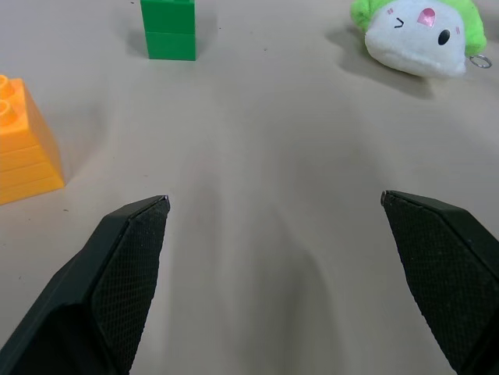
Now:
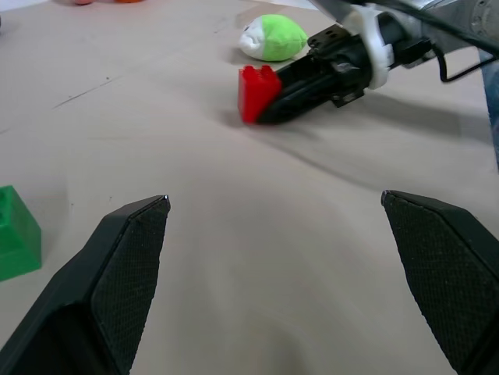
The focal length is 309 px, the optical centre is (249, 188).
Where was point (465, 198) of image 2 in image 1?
out of view
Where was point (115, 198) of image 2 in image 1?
[257, 42]
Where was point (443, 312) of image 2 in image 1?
on the gripper
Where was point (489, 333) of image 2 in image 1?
on the gripper
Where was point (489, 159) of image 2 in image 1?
out of view
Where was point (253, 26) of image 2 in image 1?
out of view
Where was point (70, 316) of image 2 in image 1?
on the gripper
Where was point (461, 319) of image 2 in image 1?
on the gripper
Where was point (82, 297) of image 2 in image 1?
on the gripper
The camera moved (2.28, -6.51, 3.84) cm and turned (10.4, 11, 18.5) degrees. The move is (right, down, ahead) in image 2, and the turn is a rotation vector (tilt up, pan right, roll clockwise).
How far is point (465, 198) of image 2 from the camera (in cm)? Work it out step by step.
Match in image 1: out of view, so can't triangulate
Estimated depth ≈ 22.3 cm
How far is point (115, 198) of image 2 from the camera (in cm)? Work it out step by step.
Match in image 1: (257, 42)
Lens distortion: small
With the camera's turn undone = (257, 42) rotated by (-10.4, -11, -18.5) degrees = (163, 116)
Parallax in y = 116 - 198 = -82 px
Pixels from centre = 116 - 188 = -72 px
Depth = (focal length × move down - pixels from centre × move ahead) / parallax = (309 × (-6.51) - (-72) × 3.84) / (-82) = (-2011.59 - (-276.48)) / (-82) = -1735.11 / (-82) = 21.2 cm
